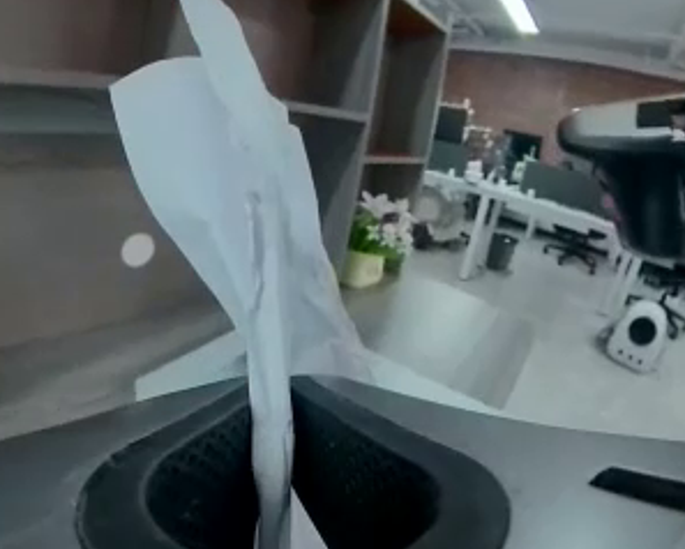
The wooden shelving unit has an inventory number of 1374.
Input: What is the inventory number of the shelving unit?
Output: The shelving unit's inventory number is 1374.
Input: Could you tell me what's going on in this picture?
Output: A dark gripper holds a crumpled piece of white, paper-like material in front of wooden shelves, with flowers and an office with desks and chairs in the background.
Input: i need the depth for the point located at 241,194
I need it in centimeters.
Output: 10.3 centimetres.
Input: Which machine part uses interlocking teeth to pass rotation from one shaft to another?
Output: A gear
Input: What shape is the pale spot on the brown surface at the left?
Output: Round
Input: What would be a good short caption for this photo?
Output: Gripper holding crumpled white material
